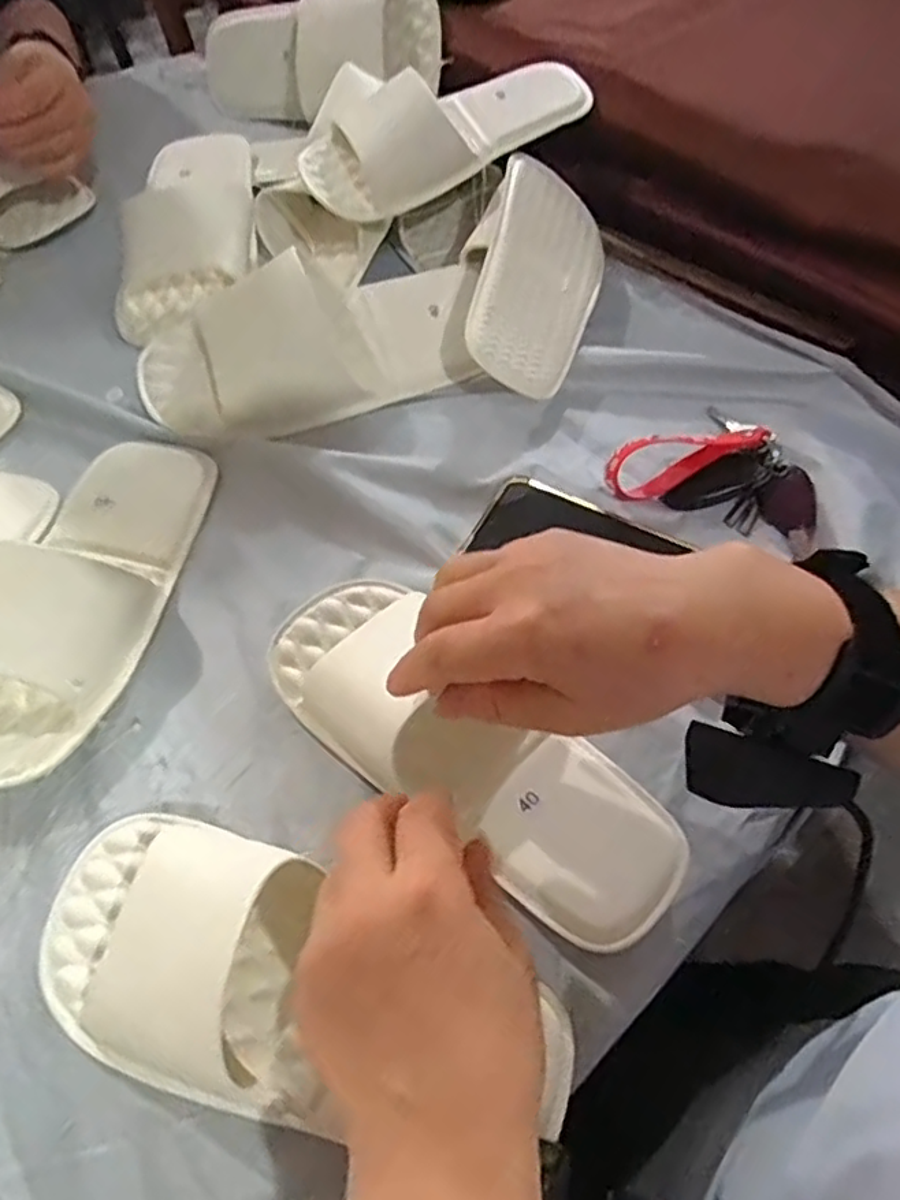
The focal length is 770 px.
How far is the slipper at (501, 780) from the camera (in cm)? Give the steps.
Edge pixels: (301, 607), (656, 924)
Actual size across the view ~ 23.2 cm
Size in pixels = sqrt((656 - 301)**2 + (924 - 607)**2) = 476 px
Depth = focal length * actual size / size in pixels = 770 * 23.2 / 476 = 37.5 cm
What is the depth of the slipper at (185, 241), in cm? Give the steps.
Edge pixels: (242, 137), (127, 343)
Actual size across the view ~ 19.2 cm
Size in pixels = sqrt((242 - 127)**2 + (343 - 137)**2) = 236 px
Depth = focal length * actual size / size in pixels = 770 * 19.2 / 236 = 62.6 cm
